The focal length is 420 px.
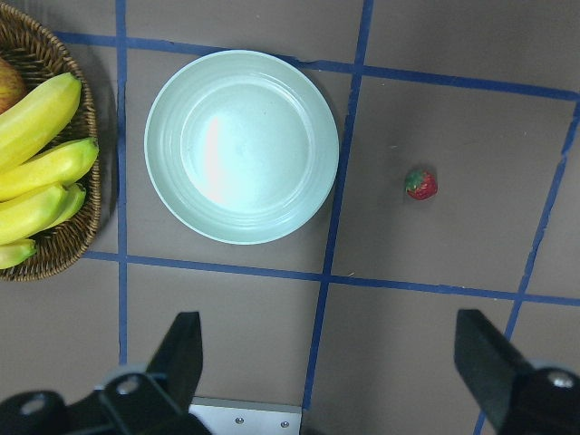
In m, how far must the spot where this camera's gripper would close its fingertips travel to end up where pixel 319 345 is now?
0.395

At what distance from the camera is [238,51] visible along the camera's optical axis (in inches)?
15.74

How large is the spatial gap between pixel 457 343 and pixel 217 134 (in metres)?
0.352

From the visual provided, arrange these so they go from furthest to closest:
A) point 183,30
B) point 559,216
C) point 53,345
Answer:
point 53,345 > point 559,216 > point 183,30

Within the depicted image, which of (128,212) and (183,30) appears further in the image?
(128,212)

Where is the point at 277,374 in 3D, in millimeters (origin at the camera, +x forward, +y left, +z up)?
(547, 25, -204)

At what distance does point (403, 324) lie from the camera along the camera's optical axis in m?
0.525

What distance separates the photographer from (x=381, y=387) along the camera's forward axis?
1.822 ft

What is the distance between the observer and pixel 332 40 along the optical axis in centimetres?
41.9

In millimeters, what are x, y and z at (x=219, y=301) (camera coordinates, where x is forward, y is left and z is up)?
(512, 93, -102)

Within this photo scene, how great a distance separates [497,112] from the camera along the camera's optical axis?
443 millimetres

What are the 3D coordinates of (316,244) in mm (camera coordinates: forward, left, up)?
(489, -23, -32)

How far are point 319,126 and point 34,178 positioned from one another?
0.276m

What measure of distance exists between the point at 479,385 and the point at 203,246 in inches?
15.70

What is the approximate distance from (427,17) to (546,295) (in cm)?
35.5

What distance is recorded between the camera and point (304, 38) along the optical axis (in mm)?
418

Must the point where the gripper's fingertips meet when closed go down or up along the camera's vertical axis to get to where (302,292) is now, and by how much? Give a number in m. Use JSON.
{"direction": "down", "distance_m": 0.052}

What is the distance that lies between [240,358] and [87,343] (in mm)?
192

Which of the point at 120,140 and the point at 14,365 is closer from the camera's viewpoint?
the point at 120,140

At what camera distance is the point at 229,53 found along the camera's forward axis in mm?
402

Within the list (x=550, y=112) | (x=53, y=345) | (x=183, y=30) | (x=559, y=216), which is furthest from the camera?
(x=53, y=345)

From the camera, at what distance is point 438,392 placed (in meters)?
0.559

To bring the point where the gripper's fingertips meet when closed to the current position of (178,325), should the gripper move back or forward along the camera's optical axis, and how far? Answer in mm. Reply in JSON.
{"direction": "back", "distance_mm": 28}

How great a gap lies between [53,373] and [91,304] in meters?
0.120

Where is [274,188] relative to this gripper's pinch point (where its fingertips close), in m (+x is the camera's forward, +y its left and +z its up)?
(0.301, 0.036, 0.069)

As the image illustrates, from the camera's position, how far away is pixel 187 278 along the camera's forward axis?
1.646ft

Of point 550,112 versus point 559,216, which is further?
point 559,216
